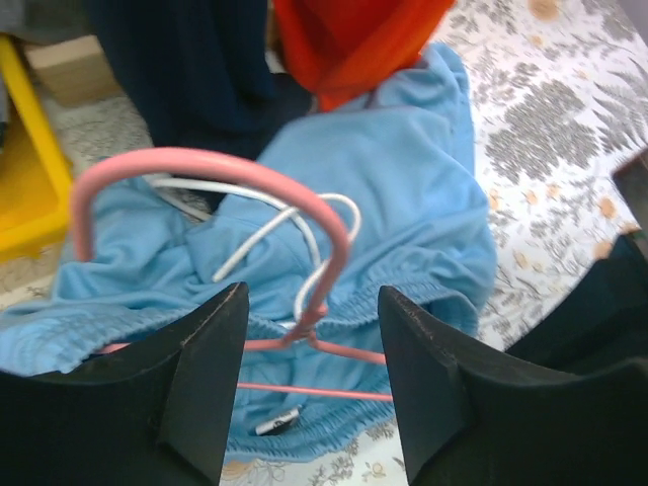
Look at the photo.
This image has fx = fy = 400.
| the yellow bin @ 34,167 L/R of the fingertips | Left |
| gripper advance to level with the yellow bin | 159 millimetres |
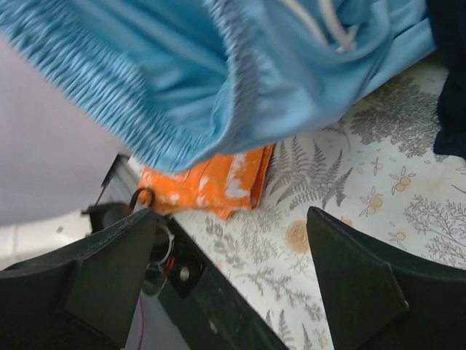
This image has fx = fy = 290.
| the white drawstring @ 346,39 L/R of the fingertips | Right |
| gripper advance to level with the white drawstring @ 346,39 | 153 millimetres |
